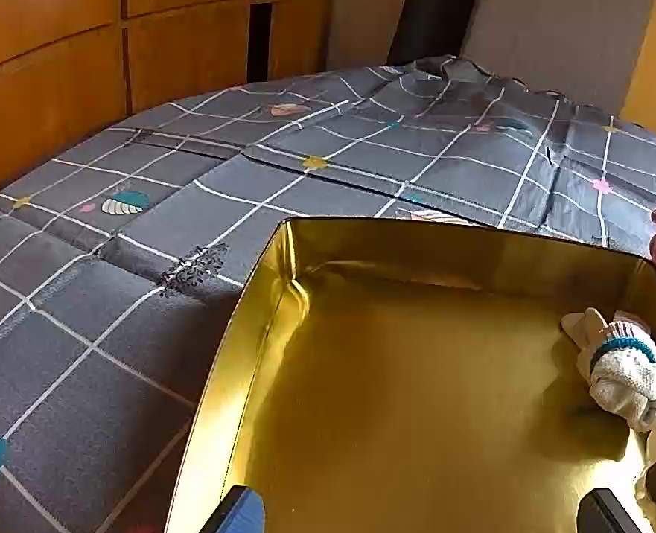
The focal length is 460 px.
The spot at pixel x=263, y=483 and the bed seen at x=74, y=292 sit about 23 centimeters from each other.
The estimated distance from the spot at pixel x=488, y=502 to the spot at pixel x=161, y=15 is 98 centimeters.
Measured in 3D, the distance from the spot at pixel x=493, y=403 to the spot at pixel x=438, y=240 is 12 centimeters.
